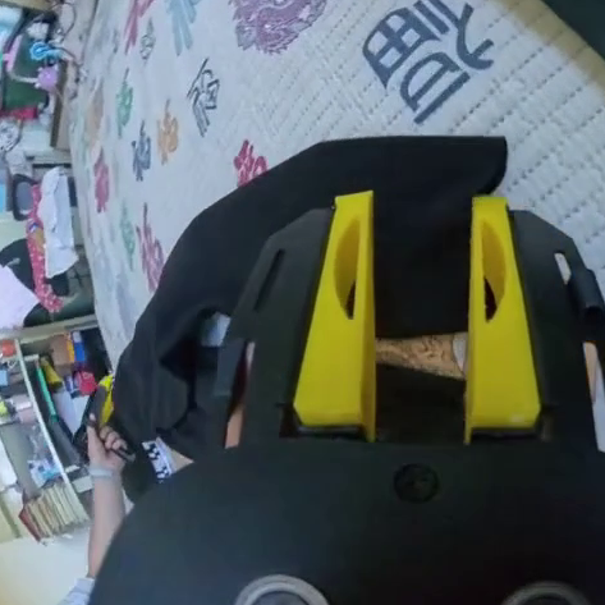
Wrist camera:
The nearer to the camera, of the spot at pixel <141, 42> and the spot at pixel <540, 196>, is the spot at pixel <540, 196>.
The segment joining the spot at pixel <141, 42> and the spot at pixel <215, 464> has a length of 60.4 cm.
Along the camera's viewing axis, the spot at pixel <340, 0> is 16.8 cm out.
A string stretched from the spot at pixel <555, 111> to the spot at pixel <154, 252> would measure 47.9 cm.
